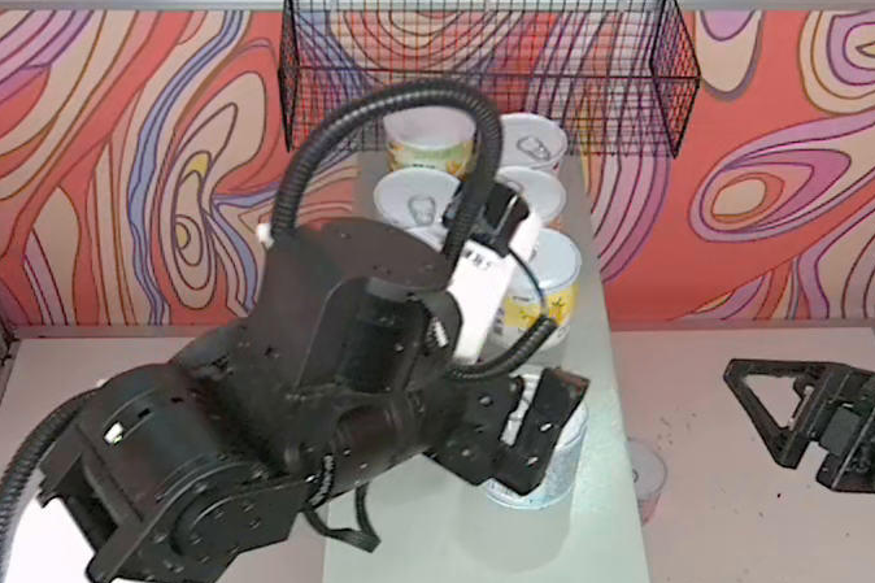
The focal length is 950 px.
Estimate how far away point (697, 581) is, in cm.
100.4
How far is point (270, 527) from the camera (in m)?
0.389
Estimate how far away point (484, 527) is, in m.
0.641
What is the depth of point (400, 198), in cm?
76.1
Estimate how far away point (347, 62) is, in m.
1.012
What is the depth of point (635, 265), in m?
1.214
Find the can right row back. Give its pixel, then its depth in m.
(649, 470), 1.024 m
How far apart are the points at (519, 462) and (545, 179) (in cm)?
35.9
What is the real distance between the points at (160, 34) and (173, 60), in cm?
2.9
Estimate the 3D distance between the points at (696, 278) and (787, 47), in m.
0.310
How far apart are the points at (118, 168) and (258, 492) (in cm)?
83.8
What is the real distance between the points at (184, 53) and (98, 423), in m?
0.737
